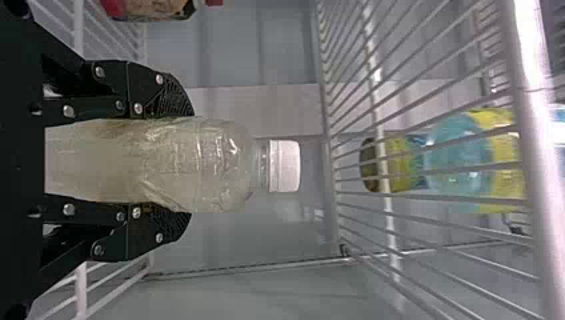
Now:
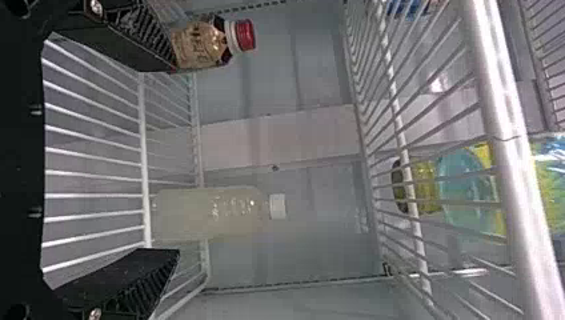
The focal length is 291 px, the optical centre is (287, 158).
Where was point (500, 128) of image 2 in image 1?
[527, 79]
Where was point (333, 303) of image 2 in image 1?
[294, 284]
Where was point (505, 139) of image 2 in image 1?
[532, 90]
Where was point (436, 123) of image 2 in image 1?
[396, 110]
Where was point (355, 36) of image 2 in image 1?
[326, 12]
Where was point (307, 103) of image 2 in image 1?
[269, 80]
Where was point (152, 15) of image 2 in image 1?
out of view
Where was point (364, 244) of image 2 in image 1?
[320, 227]
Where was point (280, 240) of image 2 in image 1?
[234, 222]
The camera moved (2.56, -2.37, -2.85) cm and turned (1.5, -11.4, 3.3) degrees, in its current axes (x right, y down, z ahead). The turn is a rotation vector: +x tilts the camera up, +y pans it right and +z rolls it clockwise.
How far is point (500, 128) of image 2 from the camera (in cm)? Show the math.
Same point in image 1: (527, 79)
Lens distortion: small
With the camera's turn undone = (527, 79) rotated by (-1.5, 11.4, -3.3) degrees = (636, 52)
Disparity in x = 636 - 500 = 136 px
Pixels from centre = 636 - 287 = 349 px
Depth = (focal length * move right - pixels from centre * move ahead) / disparity = (291 * 2.56 - 349 * (-2.85)) / 136 = (744.96 - (-994.65)) / 136 = 1739.61 / 136 = 12.8 cm
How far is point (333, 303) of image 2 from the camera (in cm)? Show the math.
Same point in image 1: (294, 284)
Lens distortion: small
With the camera's turn undone = (294, 284) rotated by (-1.5, 11.4, -3.3) degrees = (361, 294)
Disparity in x = 361 - 333 = 28 px
Pixels from centre = 361 - 287 = 74 px
Depth = (focal length * move right - pixels from centre * move ahead) / disparity = (291 * 2.56 - 74 * (-2.85)) / 28 = (744.96 - (-210.9)) / 28 = 955.86 / 28 = 34.1 cm
